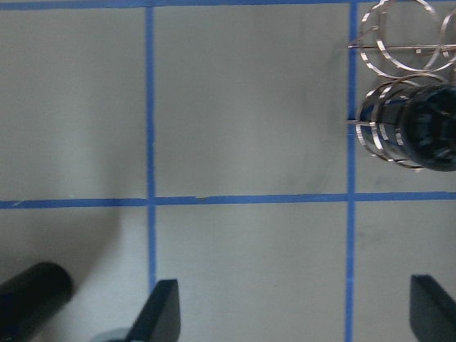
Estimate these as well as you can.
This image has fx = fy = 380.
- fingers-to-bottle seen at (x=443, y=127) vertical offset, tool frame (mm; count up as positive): 61
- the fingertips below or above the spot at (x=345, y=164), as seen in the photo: below
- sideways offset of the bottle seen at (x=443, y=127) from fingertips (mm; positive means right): 119
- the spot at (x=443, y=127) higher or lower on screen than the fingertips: higher
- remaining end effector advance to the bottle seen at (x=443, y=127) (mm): 122
